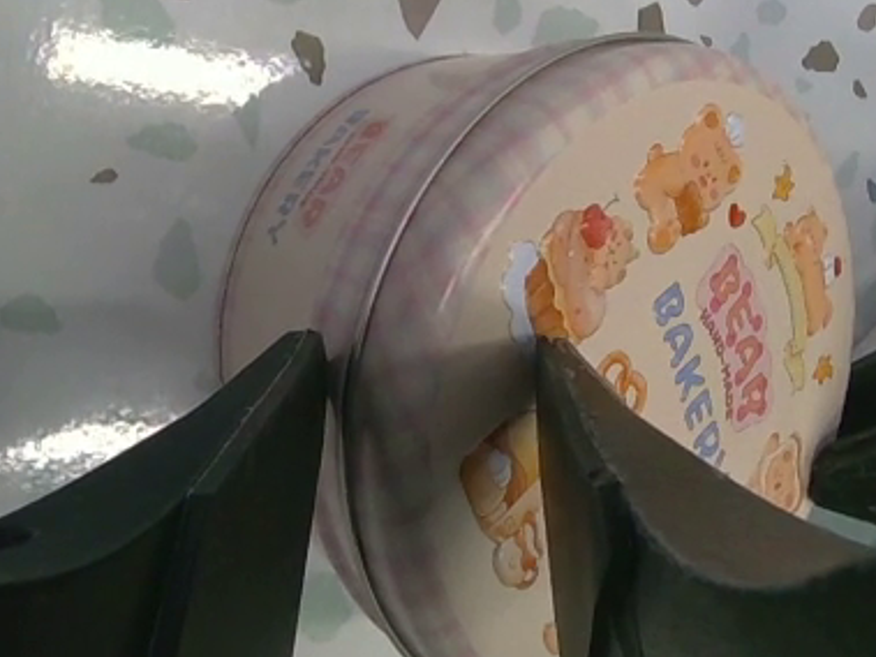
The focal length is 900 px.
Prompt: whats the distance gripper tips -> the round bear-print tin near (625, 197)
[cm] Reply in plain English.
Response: Estimated at 4 cm.

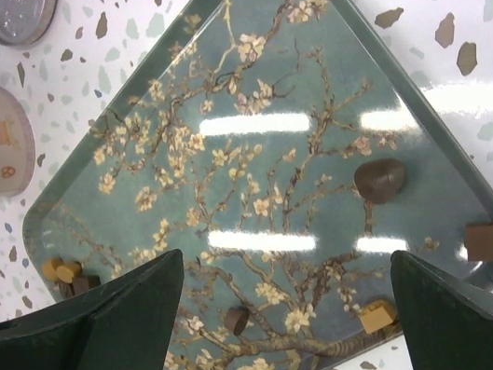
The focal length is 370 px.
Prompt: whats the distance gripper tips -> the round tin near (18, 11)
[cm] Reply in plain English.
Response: Estimated at 45 cm.

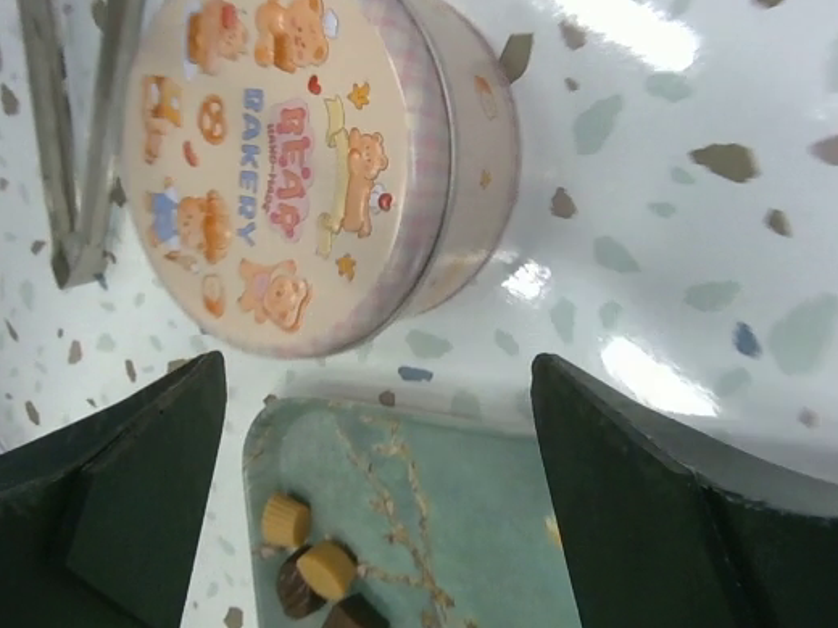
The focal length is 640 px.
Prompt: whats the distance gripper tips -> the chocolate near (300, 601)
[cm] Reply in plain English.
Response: Estimated at 20 cm.

